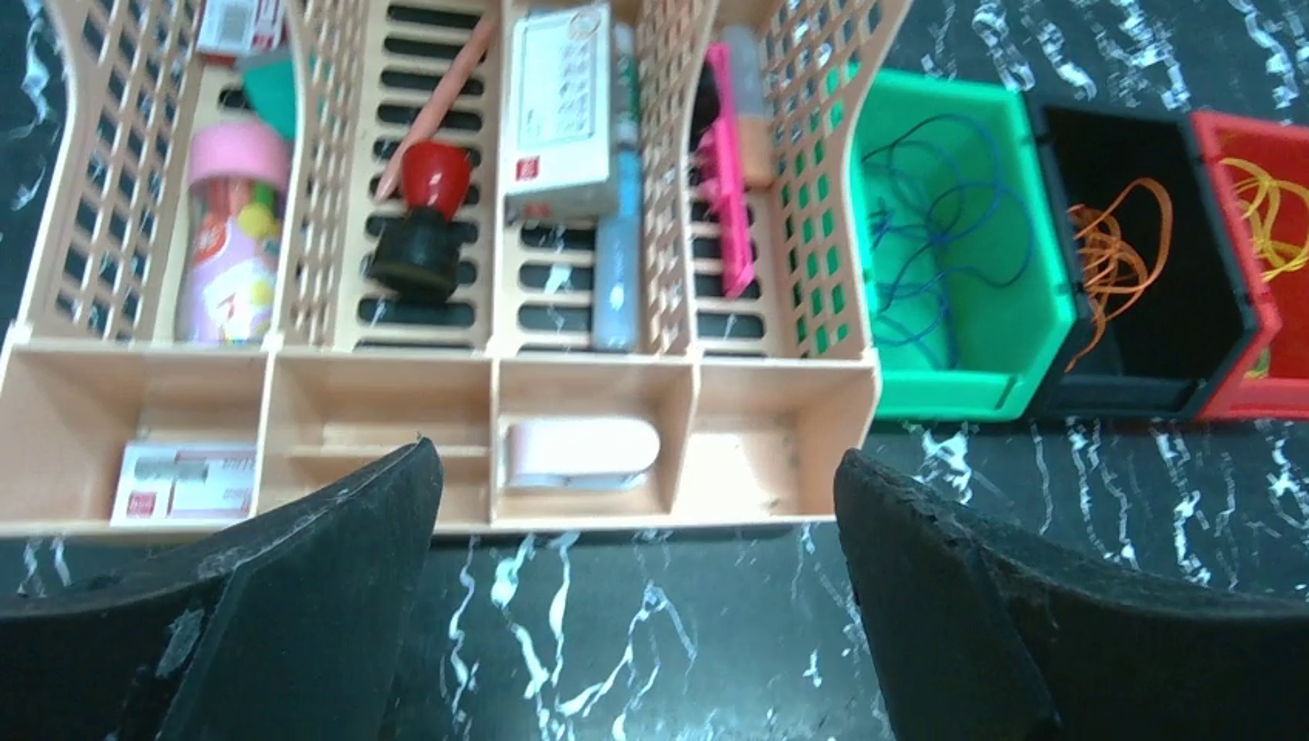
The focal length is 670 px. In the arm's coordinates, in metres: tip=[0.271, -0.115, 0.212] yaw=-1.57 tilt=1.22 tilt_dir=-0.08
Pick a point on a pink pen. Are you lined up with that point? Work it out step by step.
Pink pen: at (720, 145)
Going straight down, the gripper lands at: (559, 531)
Gap right in the picture ≈ 0.082 m
Gap up in the picture ≈ 0.219 m
Picture right, in the arm's axes = (cos(yaw), sin(yaw)) = (cos(-1.57), sin(-1.57)) = (0.001, -1.000)
Picture up, in the arm's axes = (-sin(yaw), cos(yaw)) = (1.000, 0.001)
Move = gap right * picture right + gap up * picture up = 0.082 * (0.001, -1.000) + 0.219 * (1.000, 0.001) = (0.219, -0.082) m
New position = tip + move = (0.271, -0.115) + (0.219, -0.082) = (0.490, -0.197) m
Distance to move = sqrt(0.219^2 + (-0.082)^2) = 0.234 m
Lined up (within 0.02 m)? 0.234 >= 0.02, so no
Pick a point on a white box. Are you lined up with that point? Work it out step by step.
White box: at (561, 189)
Going straight down, the gripper lands at: (559, 531)
Gap right in the picture ≈ -0.008 m
Gap up in the picture ≈ 0.166 m
Picture right, in the arm's axes = (cos(yaw), sin(yaw)) = (cos(-1.57), sin(-1.57)) = (0.001, -1.000)
Picture up, in the arm's axes = (-sin(yaw), cos(yaw)) = (1.000, 0.001)
Move = gap right * picture right + gap up * picture up = -0.008 * (0.001, -1.000) + 0.166 * (1.000, 0.001) = (0.166, 0.008) m
New position = tip + move = (0.271, -0.115) + (0.166, 0.008) = (0.437, -0.107) m
Distance to move = sqrt(0.166^2 + 0.008^2) = 0.166 m
Lined up (within 0.02 m)? 0.166 >= 0.02, so no
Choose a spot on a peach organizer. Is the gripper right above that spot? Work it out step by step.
Peach organizer: at (366, 377)
Going straight down, the gripper lands at: (559, 531)
Gap right in the picture ≈ -0.082 m
Gap up in the picture ≈ 0.055 m
Picture right, in the arm's axes = (cos(yaw), sin(yaw)) = (cos(-1.57), sin(-1.57)) = (0.001, -1.000)
Picture up, in the arm's axes = (-sin(yaw), cos(yaw)) = (1.000, 0.001)
Move = gap right * picture right + gap up * picture up = -0.082 * (0.001, -1.000) + 0.055 * (1.000, 0.001) = (0.055, 0.082) m
New position = tip + move = (0.271, -0.115) + (0.055, 0.082) = (0.326, -0.033) m
Distance to move = sqrt(0.055^2 + 0.082^2) = 0.099 m
Lined up (within 0.02 m)? 0.099 >= 0.02, so no
